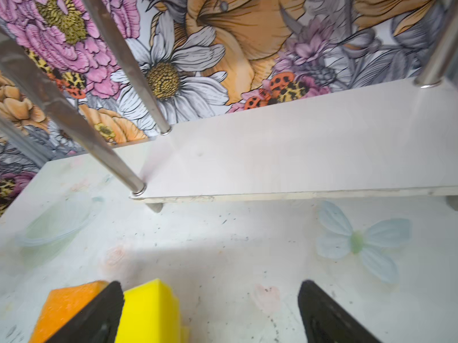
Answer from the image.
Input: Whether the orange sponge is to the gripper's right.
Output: No.
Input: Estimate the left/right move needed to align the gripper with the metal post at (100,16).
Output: 0.172m to the left, more or less.
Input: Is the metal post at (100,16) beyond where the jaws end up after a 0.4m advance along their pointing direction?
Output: No.
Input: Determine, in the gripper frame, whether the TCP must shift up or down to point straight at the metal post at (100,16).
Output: Shift up.
